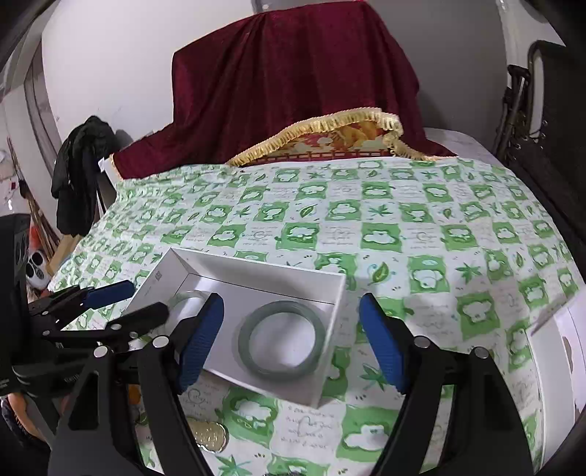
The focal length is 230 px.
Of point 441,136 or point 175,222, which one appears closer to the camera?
point 175,222

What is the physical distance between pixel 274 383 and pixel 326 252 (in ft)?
0.448

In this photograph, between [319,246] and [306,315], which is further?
[319,246]

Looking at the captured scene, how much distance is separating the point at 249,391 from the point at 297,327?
0.068 metres

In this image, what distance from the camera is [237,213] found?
12.57 inches

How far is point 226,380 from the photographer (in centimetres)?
15.1

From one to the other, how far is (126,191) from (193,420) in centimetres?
60.9

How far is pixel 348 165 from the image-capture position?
36.3 cm

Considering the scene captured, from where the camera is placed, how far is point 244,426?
121mm

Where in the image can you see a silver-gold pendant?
[211,436]

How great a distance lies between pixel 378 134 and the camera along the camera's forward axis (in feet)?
1.164

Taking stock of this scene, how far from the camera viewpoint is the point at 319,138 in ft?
1.280

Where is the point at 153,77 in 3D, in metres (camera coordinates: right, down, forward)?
(-0.525, -0.620, 0.565)

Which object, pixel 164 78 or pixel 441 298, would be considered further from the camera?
pixel 164 78

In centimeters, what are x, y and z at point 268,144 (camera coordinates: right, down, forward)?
(-4.3, -17.8, 39.6)

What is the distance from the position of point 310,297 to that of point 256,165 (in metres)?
0.329

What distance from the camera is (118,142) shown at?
73.6 cm

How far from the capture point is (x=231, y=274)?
8.32 inches
